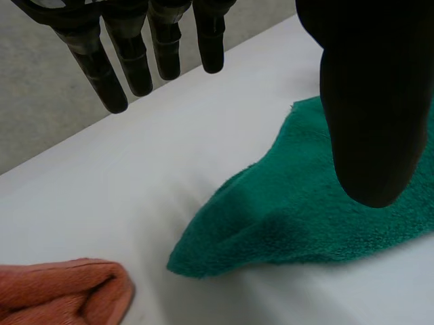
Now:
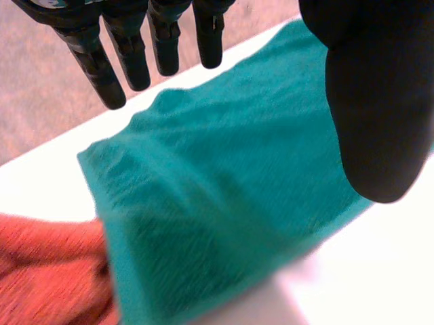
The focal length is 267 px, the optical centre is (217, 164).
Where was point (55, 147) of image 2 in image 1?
[30, 170]
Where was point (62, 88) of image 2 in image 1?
[35, 110]
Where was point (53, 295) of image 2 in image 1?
out of view
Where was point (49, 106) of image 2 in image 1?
[23, 128]
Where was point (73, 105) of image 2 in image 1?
[47, 126]
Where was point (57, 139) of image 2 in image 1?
[32, 161]
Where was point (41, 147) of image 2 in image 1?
[16, 170]
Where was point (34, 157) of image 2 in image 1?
[10, 181]
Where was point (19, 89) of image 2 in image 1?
out of view
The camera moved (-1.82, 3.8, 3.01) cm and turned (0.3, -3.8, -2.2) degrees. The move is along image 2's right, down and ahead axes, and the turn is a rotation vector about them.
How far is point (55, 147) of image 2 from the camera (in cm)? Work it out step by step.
In image 1: (30, 170)
Lens distortion: small
With the camera's turn undone = (30, 170) rotated by (-0.3, 3.8, 2.2) degrees = (55, 165)
Shift in y = 165 − 147 = 18 px
Pixels from centre = 165 − 164 = 1 px
Depth = (focal length × move down − pixels from centre × move ahead) / shift = (267 × 3.8 − 1 × 3.01) / 18 = (1014.6 − 3.01) / 18 = 1011.59 / 18 = 56.2 cm
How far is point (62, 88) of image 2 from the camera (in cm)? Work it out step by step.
In image 1: (35, 110)
Lens distortion: small
With the camera's turn undone = (35, 110) rotated by (-0.3, 3.8, 2.2) degrees = (62, 107)
Shift in y = 107 − 88 = 19 px
Pixels from centre = 107 − 164 = -57 px
Depth = (focal length × move down − pixels from centre × move ahead) / shift = (267 × 3.8 − (-57) × 3.01) / 19 = (1014.6 − (-171.57)) / 19 = 1186.17 / 19 = 62.4 cm
